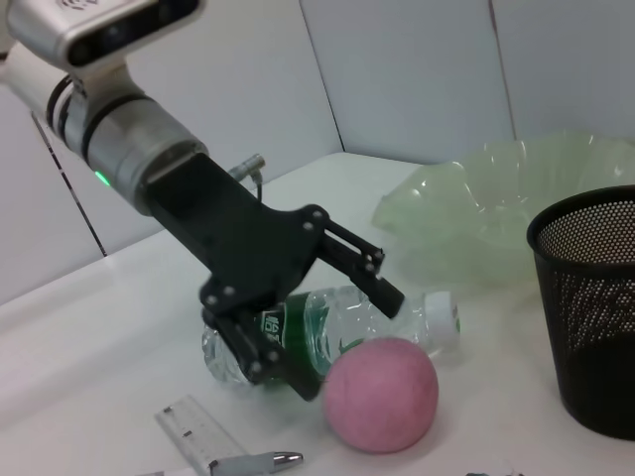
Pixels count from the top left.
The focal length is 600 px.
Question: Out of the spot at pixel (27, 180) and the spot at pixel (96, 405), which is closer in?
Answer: Looks like the spot at pixel (96, 405).

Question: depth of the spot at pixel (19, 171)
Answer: The depth is 77.0 cm.

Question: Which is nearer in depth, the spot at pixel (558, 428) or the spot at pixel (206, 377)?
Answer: The closer one is the spot at pixel (558, 428).

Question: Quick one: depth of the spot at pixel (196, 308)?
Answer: It's about 59.6 cm away.

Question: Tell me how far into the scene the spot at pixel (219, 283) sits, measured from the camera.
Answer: 31.7 cm or so.

